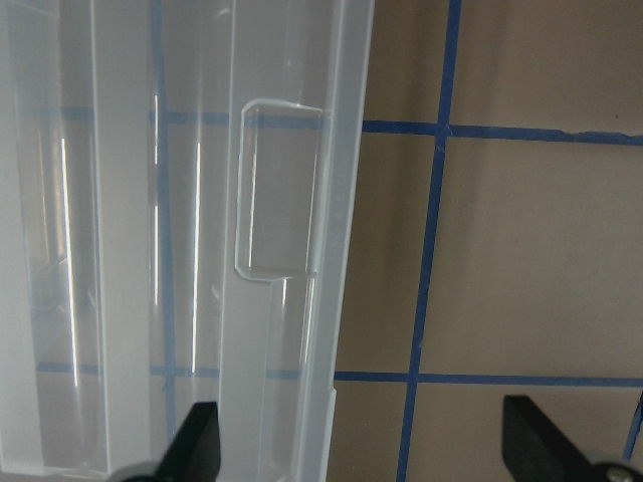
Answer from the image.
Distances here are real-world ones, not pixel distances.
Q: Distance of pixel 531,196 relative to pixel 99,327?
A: 41.3 centimetres
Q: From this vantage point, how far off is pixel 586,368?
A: 46.2 centimetres
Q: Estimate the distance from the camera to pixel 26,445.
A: 45.9 centimetres
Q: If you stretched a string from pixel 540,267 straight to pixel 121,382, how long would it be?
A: 41.3 centimetres
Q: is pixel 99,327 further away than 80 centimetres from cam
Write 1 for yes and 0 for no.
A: 0
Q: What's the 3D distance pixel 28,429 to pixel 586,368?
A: 55.6 centimetres
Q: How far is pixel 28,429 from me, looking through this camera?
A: 45.5 centimetres
